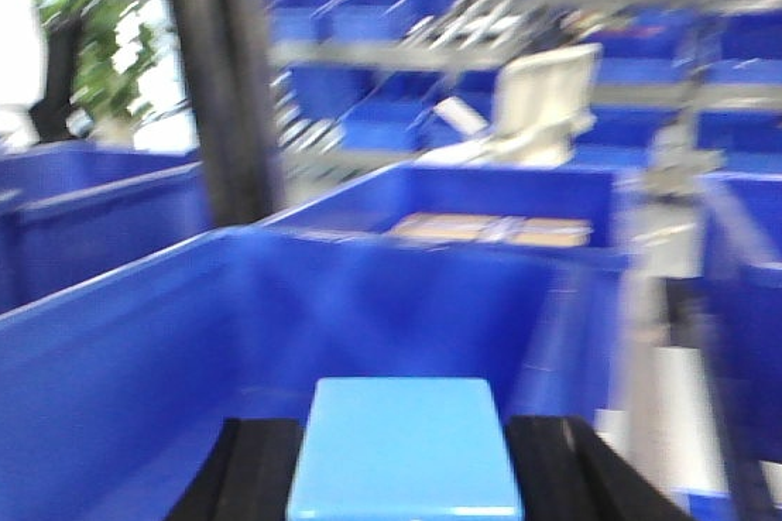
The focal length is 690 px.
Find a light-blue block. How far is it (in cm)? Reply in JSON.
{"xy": [404, 510], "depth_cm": 9.2}
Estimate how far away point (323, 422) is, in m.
0.109
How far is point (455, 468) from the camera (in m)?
0.100
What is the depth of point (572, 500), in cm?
9.7
